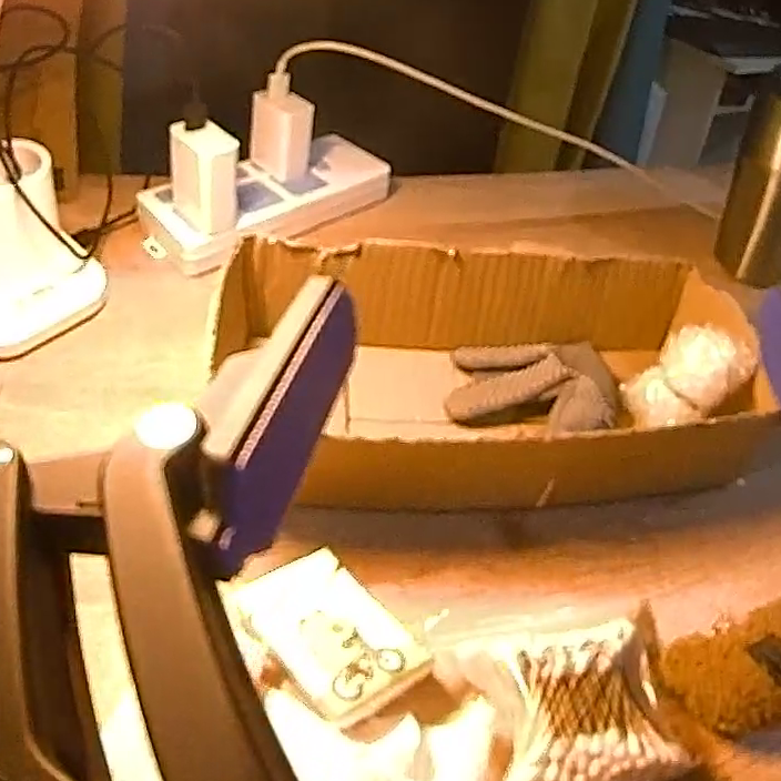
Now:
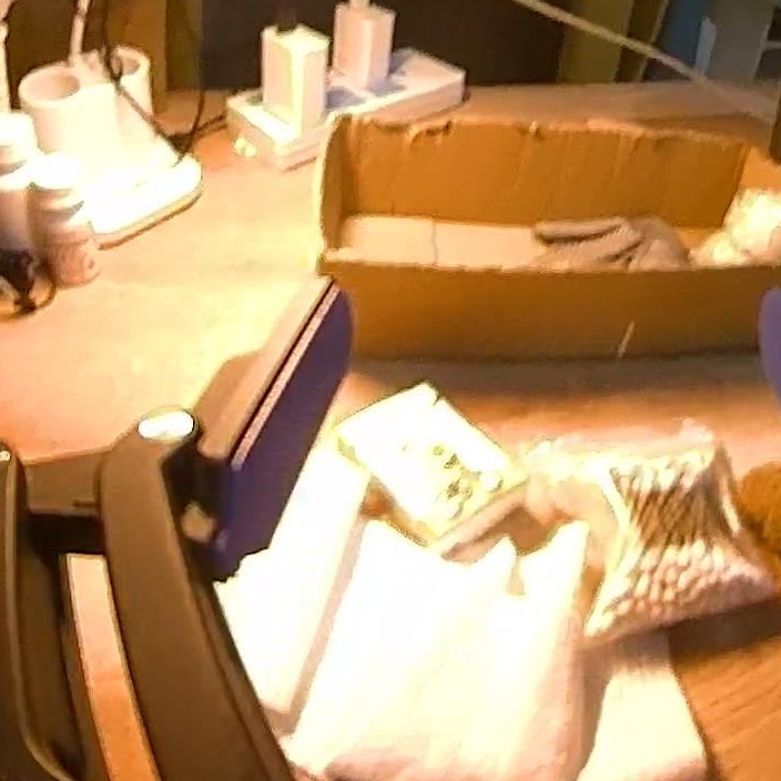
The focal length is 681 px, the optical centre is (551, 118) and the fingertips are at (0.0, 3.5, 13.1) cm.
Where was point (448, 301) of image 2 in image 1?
[350, 464]
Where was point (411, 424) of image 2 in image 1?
[310, 595]
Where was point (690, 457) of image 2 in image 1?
[608, 633]
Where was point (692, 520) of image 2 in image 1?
[606, 705]
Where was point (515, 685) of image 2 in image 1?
out of view
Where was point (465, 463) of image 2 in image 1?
[366, 640]
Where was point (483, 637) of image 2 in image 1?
out of view
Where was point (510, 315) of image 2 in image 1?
[417, 477]
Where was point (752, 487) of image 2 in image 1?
[676, 660]
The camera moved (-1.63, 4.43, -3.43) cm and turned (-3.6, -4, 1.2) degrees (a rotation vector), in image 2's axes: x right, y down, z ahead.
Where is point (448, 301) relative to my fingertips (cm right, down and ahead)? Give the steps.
Same point in image 1: (350, 464)
Lens distortion: too large to triangulate
Estimated depth ≈ 28.1 cm
Right of the camera ≈ -4.4 cm
Down from the camera ≈ 7.8 cm
Offset = (right, down, depth) - fingertips = (-4.4, 7.8, 28.1) - (0.0, 3.5, 13.1) = (-4.4, 4.3, 15.0) cm
Between the fingers? no
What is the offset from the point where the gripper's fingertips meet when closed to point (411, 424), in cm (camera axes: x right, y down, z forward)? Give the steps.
Same point in image 1: (310, 595)
Lens distortion: too large to triangulate
Estimated depth ≈ 24.1 cm
Right of the camera ≈ -5.4 cm
Down from the camera ≈ 11.9 cm
Offset = (right, down, depth) - fingertips = (-5.4, 11.9, 24.1) - (0.0, 3.5, 13.1) = (-5.4, 8.4, 11.0) cm
Between the fingers? no
